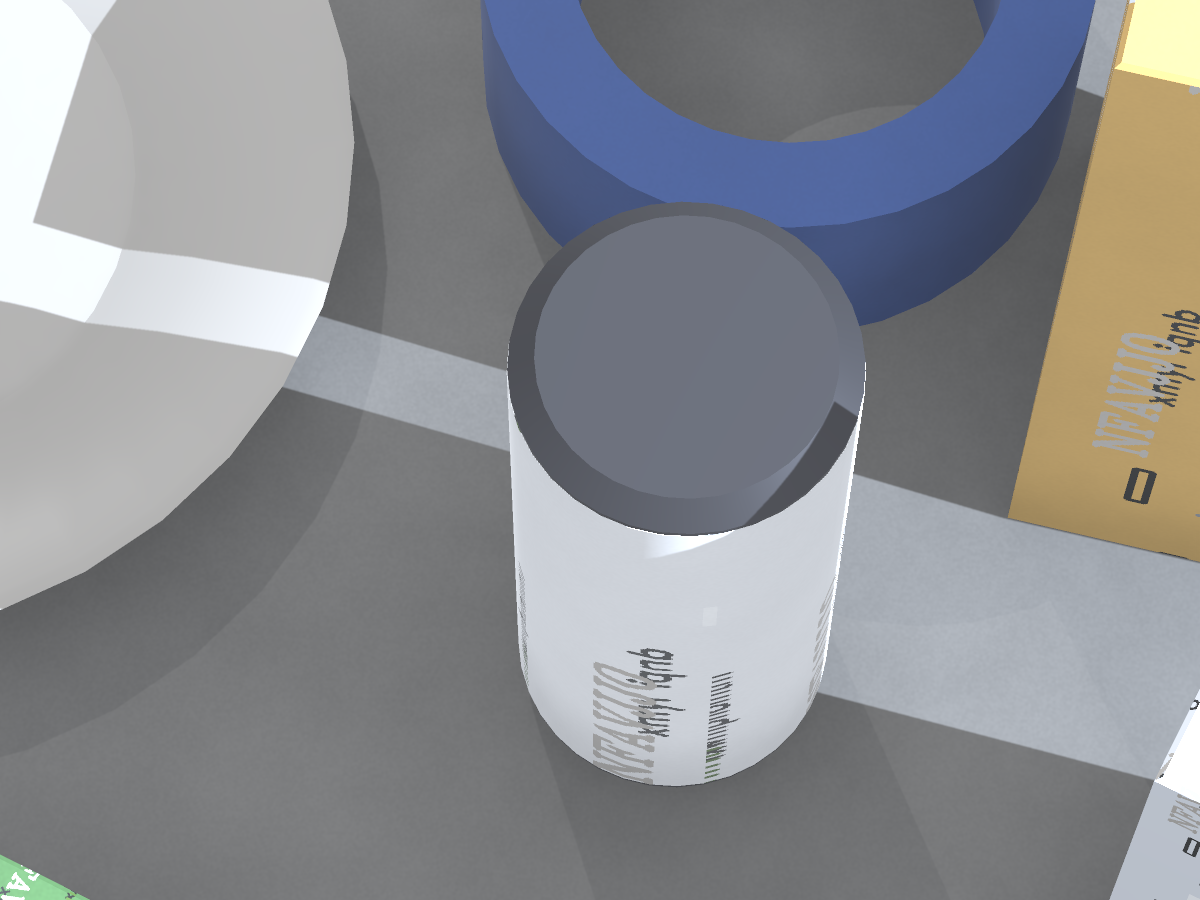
What distance is pixel <1059, 330> from the camera at?
1) 14 cm
2) 24 cm
3) 43 cm
4) 75 cm
=> 4
Work out how far the can at <680, 487> is from the camera's viewpoint.
1) 7 cm
2) 33 cm
3) 69 cm
4) 16 cm
=> 3
What depth would a depth sensor at the camera report for pixel <291, 134>?
1) 84 cm
2) 39 cm
=> 1
Estimate how far the can at <680, 487> lies from pixel <685, 678> in the physical scene.
1) 16 cm
2) 7 cm
=> 2
